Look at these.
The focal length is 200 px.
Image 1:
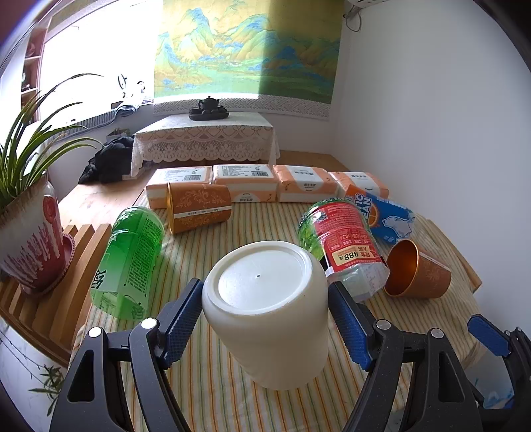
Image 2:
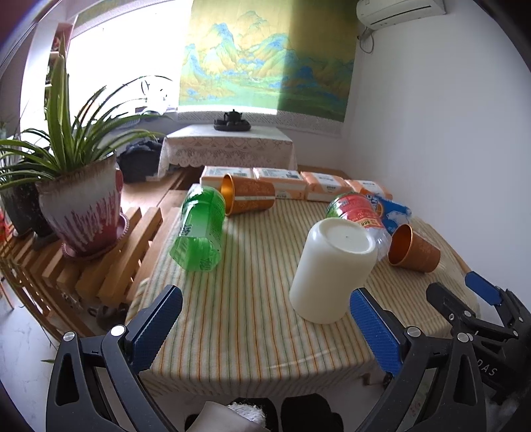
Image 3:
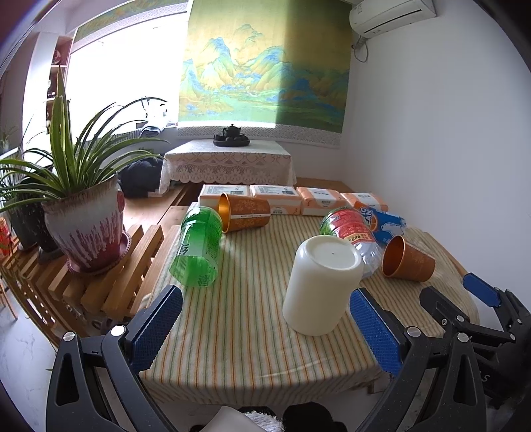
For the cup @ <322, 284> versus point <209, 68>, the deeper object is point <209, 68>.
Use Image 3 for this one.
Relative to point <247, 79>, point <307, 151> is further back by 39.0cm.
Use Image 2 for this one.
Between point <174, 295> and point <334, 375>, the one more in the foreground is point <174, 295>.
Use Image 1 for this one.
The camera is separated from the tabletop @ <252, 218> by 32.3cm.
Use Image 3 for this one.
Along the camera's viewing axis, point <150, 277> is 28.4cm out.
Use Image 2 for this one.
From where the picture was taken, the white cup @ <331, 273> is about 16.8cm away.
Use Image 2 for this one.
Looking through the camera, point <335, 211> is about 30.5cm away.
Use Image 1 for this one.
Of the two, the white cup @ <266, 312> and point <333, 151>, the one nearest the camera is the white cup @ <266, 312>.
